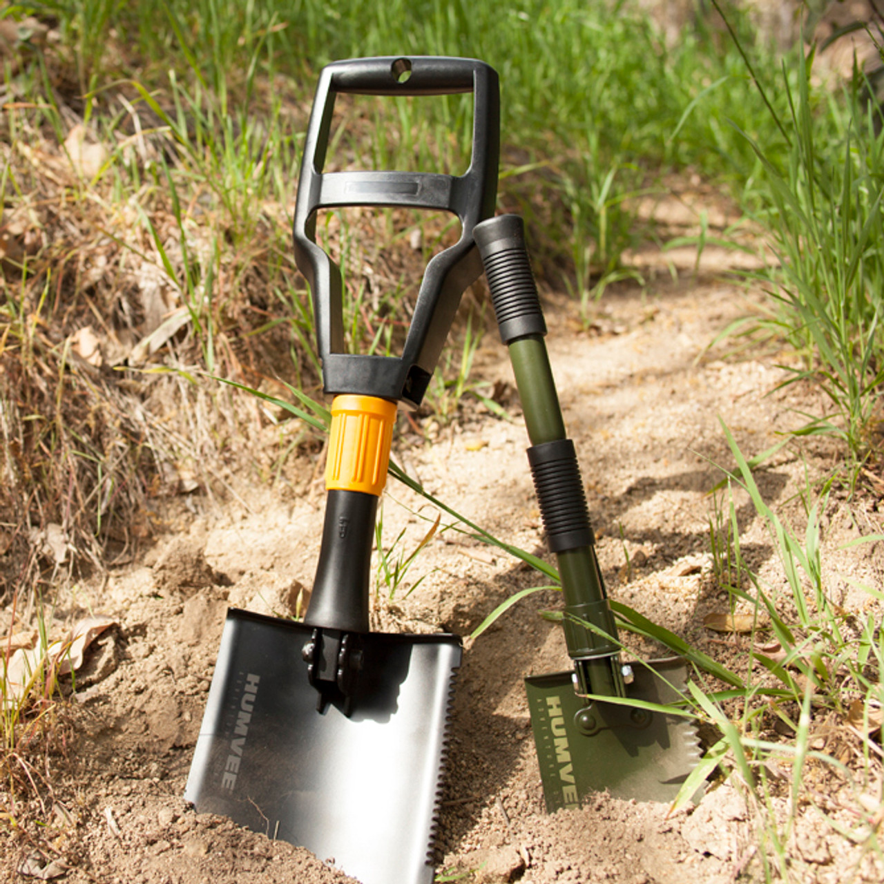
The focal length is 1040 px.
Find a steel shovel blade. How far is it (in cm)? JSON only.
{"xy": [612, 739], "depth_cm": 68.9}
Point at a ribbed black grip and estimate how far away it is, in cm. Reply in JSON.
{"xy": [510, 277], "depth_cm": 70.9}
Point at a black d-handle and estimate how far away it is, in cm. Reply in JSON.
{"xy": [402, 193], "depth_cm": 73.8}
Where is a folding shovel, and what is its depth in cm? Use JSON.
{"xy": [597, 684], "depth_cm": 67.9}
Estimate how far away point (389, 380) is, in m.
0.717
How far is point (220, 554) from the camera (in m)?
0.879
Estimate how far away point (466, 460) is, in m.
0.954
